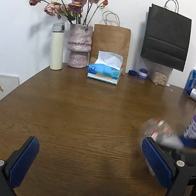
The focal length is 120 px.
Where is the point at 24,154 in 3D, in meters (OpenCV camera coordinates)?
(-0.055, 0.042, 0.072)

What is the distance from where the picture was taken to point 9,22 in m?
0.603

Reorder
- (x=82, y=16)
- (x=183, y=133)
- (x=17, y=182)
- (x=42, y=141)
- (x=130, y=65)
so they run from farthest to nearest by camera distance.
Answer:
(x=130, y=65) → (x=82, y=16) → (x=183, y=133) → (x=42, y=141) → (x=17, y=182)

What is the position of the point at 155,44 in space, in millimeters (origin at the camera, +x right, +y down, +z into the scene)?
(302, -276, 539)

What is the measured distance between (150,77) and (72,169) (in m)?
0.689

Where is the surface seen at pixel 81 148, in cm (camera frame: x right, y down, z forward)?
(-3.0, 9.4, 21.1)

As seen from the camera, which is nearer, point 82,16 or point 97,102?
point 97,102

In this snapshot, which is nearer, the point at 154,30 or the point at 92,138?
the point at 92,138

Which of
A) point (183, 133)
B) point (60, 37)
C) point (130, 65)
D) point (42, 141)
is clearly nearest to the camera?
point (42, 141)

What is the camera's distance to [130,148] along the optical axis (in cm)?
22.8

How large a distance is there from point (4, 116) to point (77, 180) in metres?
0.230

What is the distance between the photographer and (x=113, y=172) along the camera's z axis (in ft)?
0.573

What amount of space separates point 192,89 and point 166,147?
65.1 cm

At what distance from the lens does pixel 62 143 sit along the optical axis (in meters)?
0.211

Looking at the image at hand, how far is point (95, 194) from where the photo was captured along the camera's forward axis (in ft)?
0.445

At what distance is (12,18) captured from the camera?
588 millimetres

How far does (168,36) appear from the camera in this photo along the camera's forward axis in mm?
500

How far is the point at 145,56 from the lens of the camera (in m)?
0.581

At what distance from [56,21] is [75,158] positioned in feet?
2.490

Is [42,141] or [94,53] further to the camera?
[94,53]

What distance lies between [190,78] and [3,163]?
3.253ft

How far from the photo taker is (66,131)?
0.241 m

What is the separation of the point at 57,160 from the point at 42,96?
0.224m
